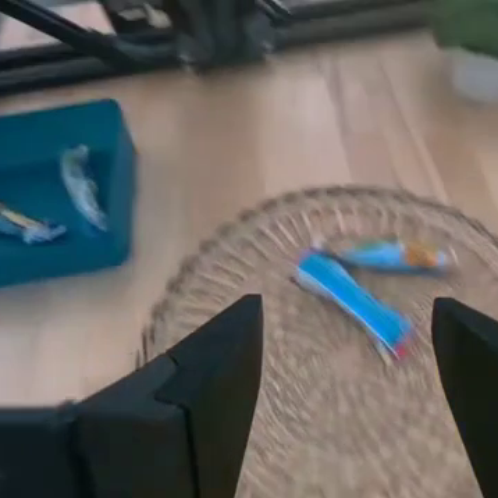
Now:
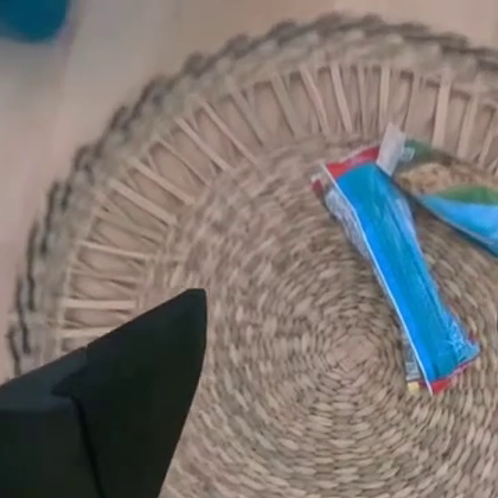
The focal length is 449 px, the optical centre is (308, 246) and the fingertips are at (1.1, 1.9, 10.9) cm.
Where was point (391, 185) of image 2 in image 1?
[328, 259]
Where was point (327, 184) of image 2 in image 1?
[295, 273]
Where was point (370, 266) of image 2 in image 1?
[333, 301]
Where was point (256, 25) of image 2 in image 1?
[227, 217]
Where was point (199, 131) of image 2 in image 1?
[217, 275]
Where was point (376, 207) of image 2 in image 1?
[326, 273]
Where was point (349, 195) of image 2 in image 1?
[309, 271]
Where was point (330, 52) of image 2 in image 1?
[273, 216]
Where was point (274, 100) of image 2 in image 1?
[253, 247]
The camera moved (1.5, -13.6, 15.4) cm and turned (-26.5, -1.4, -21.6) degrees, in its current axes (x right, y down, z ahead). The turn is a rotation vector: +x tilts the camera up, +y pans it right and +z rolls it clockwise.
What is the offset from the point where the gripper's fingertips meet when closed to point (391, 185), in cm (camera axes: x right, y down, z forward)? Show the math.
Same point in image 1: (328, 259)
Lens distortion: small
Corrected for the turn = (328, 259) rotated by (26.5, 1.4, 21.6) degrees = (376, 53)
Disparity in y = 53 - 185 = -132 px
Pixels from centre = 53 - 246 = -193 px
Depth = (focal length * move down - pixels from centre * move ahead) / disparity = (449 * (-13.6) - (-193) * 15.4) / (-132) = (-6106.4 - (-2972.2)) / (-132) = -3134.2 / (-132) = 23.7 cm
Right of the camera = (x - centre x) * depth / focal length = (391 - 308) * 23.7 / 449 = 4.4 cm
Down from the camera = (y - centre y) * depth / focal length = (185 - 246) * 23.7 / 449 = -3.2 cm
From the fingertips = (right, down, depth) - fingertips = (4.4, -3.2, 23.7) - (1.1, 1.9, 10.9) = (3.3, -5.1, 12.8) cm
If I closed now, would that point be between the fingertips? no
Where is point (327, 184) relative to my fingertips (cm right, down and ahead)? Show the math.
Same point in image 1: (295, 273)
Lens distortion: small
Corrected for the turn = (295, 273) rotated by (26.5, 1.4, 21.6) degrees = (337, 55)
Disparity in y = 55 - 184 = -129 px
Pixels from centre = 55 - 246 = -191 px
Depth = (focal length * move down - pixels from centre * move ahead) / disparity = (449 * (-13.6) - (-191) * 15.4) / (-129) = (-6106.4 - (-2941.4)) / (-129) = -3165 / (-129) = 24.5 cm
Right of the camera = (x - centre x) * depth / focal length = (327 - 308) * 24.5 / 449 = 1.0 cm
Down from the camera = (y - centre y) * depth / focal length = (184 - 246) * 24.5 / 449 = -3.4 cm
From the fingertips = (right, down, depth) - fingertips = (1.0, -3.4, 24.5) - (1.1, 1.9, 10.9) = (-0.1, -5.3, 13.6) cm
If I closed now, would that point be between the fingertips? no
